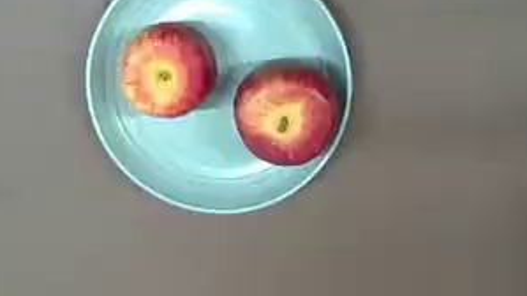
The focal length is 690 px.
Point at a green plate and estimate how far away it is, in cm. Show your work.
Pixel: (258, 14)
Opposite edges: (85, 81), (351, 81)
Apparent size = 351 - 85 = 266 px
Real size ≈ 20.2 cm
Distance from the camera = focal length · real size / apparent size = 690 · 20.2 / 266 = 52.4 cm
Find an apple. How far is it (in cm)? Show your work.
Pixel: (168, 59)
Opposite edges: (169, 23), (169, 117)
Apparent size = 117 - 23 = 94 px
Real size ≈ 6.5 cm
Distance from the camera = focal length · real size / apparent size = 690 · 6.5 / 94 = 47.7 cm
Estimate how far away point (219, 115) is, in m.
0.535
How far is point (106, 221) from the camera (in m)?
0.566
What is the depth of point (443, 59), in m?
0.530
